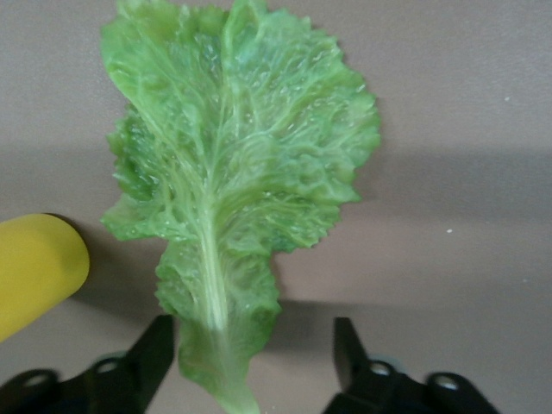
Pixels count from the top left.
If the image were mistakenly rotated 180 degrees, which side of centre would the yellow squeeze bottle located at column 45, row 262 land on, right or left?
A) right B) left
A
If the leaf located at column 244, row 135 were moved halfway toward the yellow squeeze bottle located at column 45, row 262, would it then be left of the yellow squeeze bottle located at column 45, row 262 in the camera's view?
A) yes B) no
B
